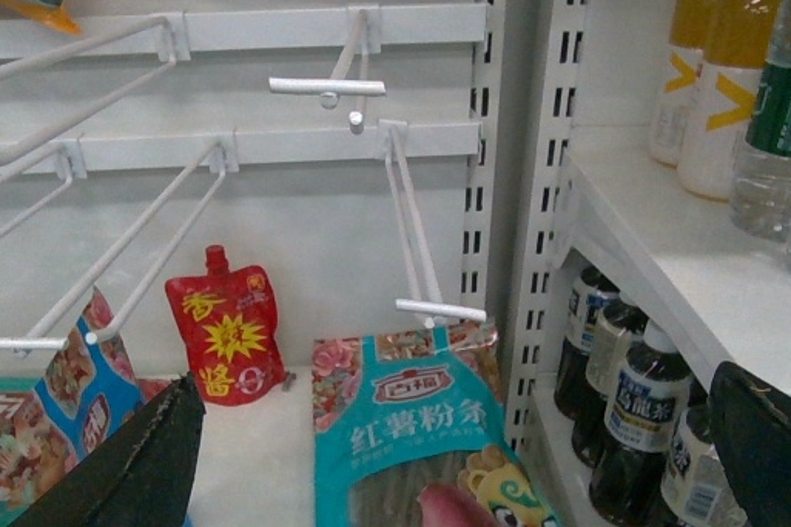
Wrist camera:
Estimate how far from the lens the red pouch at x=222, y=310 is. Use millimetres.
~595mm.

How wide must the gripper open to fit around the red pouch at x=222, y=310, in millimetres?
~93mm.

